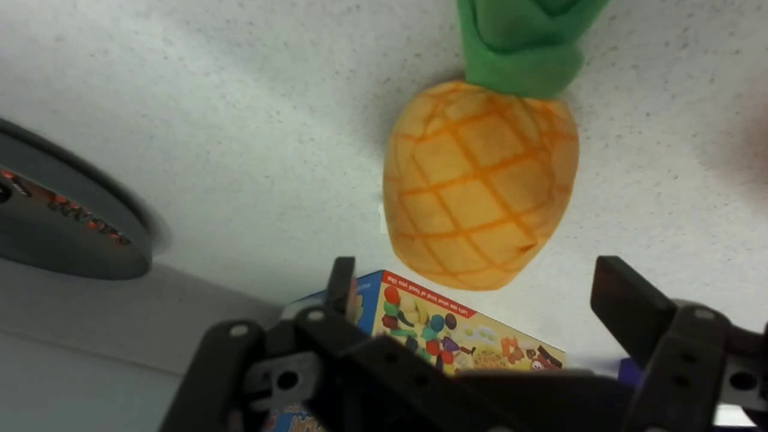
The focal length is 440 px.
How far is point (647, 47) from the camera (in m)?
0.167
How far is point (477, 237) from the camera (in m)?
0.171
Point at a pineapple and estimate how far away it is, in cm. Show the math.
Position in the image: (480, 186)
Edge pixels: (397, 119), (579, 153)
Size in pixels = sqrt((579 - 397)^2 + (153 - 119)^2) = 185 px
Actual size: about 7.5 cm
Distance = focal length * actual size / size in pixels = 440 * 7.5 / 185 = 17.8 cm
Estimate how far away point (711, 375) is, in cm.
8.7
